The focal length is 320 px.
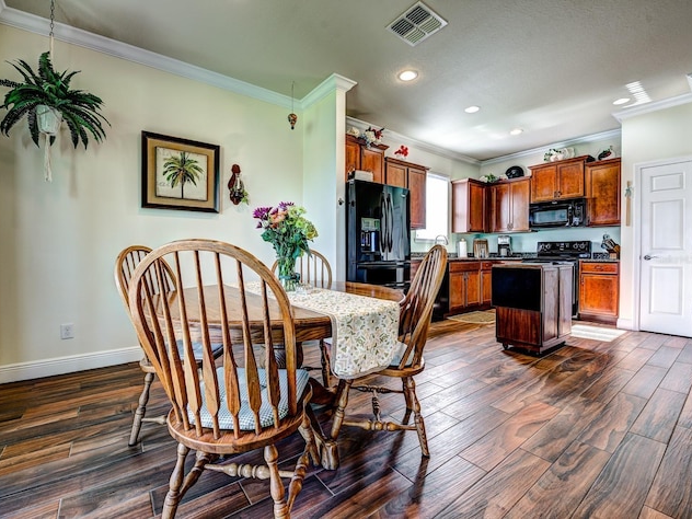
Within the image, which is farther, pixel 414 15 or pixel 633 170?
pixel 633 170

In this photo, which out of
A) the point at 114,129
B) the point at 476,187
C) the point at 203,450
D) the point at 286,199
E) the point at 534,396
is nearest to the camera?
the point at 203,450

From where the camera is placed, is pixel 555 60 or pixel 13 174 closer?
pixel 13 174

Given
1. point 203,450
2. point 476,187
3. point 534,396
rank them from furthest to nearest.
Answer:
point 476,187 > point 534,396 > point 203,450

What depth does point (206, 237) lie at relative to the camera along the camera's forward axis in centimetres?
320

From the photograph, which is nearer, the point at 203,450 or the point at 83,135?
the point at 203,450

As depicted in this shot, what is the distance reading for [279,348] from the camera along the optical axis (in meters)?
1.97

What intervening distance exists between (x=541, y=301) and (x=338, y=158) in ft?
7.79

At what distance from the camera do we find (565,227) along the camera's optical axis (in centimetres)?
483

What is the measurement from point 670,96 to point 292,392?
16.7ft

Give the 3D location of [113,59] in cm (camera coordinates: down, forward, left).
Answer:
(-170, 275, 198)

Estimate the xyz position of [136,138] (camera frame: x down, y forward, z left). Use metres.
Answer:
(-1.07, 2.84, 1.84)

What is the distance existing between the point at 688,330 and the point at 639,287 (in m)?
0.61

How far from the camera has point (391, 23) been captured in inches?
97.3

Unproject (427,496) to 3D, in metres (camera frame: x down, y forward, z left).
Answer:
(0.95, 1.29, -0.33)

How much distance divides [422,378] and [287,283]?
1361mm

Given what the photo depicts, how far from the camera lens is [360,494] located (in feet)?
4.26

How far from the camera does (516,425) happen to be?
181 centimetres

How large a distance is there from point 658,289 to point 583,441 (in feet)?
11.0

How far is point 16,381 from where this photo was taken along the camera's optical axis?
238 cm

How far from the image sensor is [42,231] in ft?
8.15

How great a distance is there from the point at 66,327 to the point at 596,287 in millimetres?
5878

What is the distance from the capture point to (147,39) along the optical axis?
268 cm
